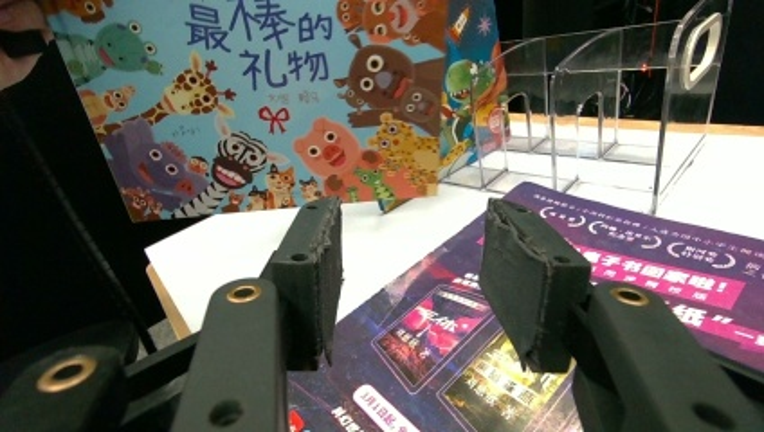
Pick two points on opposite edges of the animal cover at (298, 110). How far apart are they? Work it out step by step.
Actual span ≈ 37.1 cm
Endpoints: (85, 110), (500, 110)
Span in the image = 500 - 85 = 415 px
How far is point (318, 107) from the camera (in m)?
0.321
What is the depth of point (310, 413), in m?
0.178
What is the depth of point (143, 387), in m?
0.066
